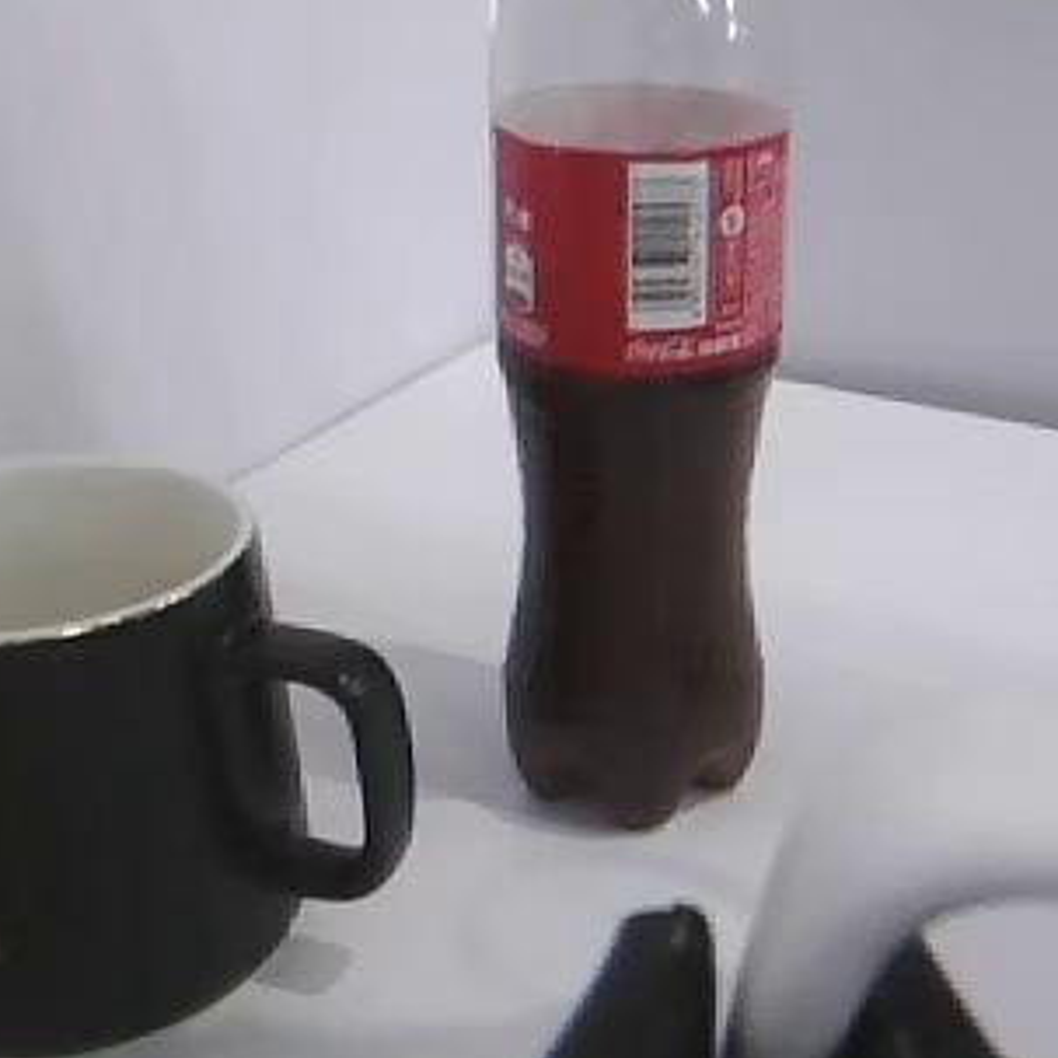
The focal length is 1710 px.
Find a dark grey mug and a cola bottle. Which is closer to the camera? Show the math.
Dark grey mug: pixel (47, 745), depth ≈ 30.0 cm
Cola bottle: pixel (640, 466), depth ≈ 36.3 cm
Compare the depths: 30.0 < 36.3
Answer: dark grey mug
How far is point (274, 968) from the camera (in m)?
0.350
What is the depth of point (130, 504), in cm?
35.7
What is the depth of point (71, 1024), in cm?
32.1
